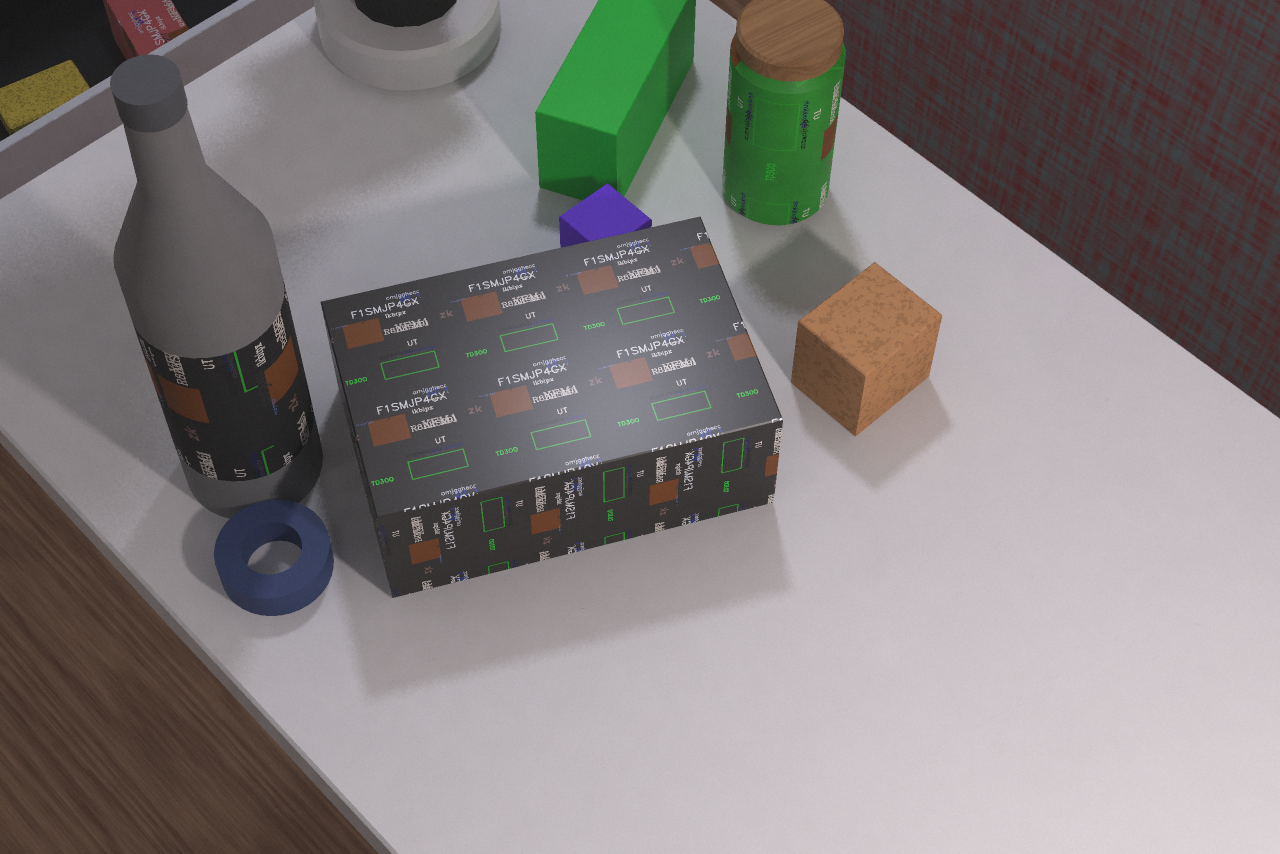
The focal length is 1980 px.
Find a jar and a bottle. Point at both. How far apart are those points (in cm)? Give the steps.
Jar: pixel (782, 109), depth ≈ 110.7 cm
Bottle: pixel (209, 308), depth ≈ 92.6 cm
Gap in the image plane ≈ 30.6 cm
Depth gap = 110.7 - 92.6 = 18.1 cm
Distance = sqrt(gap in the image plane^2 + depth gap^2) = sqrt(30.6^2 + 18.1^2) = 35.6 cm
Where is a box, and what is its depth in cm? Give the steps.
Position in the image: (552, 404)
Edges: (354, 450), (754, 350)
Apparent size = sqrt((754 - 354)^2 + (450 - 350)^2) = 412 px
Physical size ≈ 21.5 cm
Distance from the camera = focal length * physical size / apparent size = 1980 * 21.5 / 412 = 103.3 cm
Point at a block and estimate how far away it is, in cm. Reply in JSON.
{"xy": [613, 94], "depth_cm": 116.5}
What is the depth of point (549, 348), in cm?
104.3
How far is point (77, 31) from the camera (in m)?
2.229
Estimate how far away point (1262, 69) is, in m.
1.435
